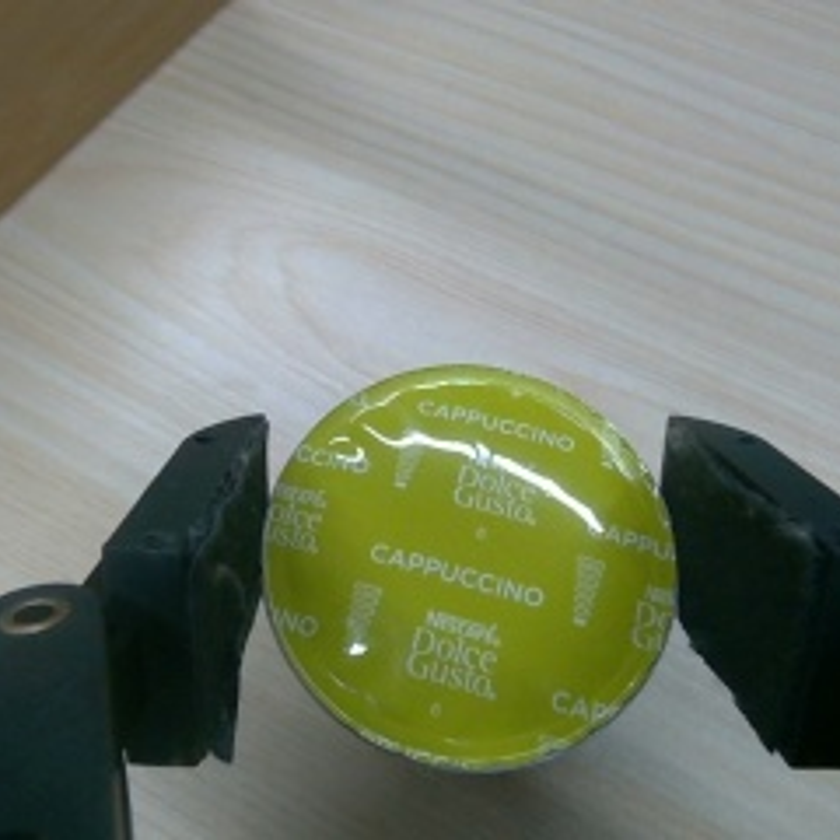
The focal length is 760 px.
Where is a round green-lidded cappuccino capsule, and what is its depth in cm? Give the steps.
Pixel: (474, 568)
Endpoints: (267, 567), (673, 567)
Size in the image = 673 − 267 = 406 px
Real size ≈ 4.4 cm
Depth = focal length × real size / size in the image = 760 × 4.4 / 406 = 8.2 cm
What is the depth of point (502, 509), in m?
0.082
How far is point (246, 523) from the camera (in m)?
0.086
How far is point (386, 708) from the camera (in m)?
0.077
